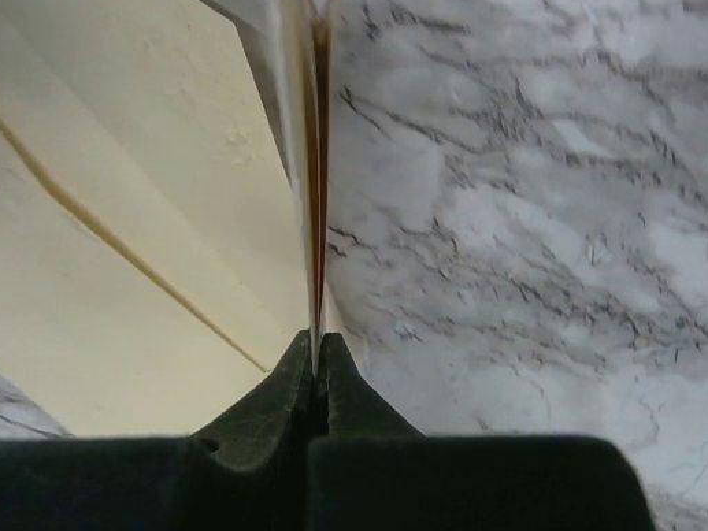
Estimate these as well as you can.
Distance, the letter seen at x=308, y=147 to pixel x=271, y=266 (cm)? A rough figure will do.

5 cm

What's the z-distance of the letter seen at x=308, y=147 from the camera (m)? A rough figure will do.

0.16 m

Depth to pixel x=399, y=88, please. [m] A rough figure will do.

0.15 m

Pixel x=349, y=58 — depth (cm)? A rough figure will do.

15 cm

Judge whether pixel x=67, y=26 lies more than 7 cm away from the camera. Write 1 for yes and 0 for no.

1

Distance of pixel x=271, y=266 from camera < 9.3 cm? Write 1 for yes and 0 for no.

0

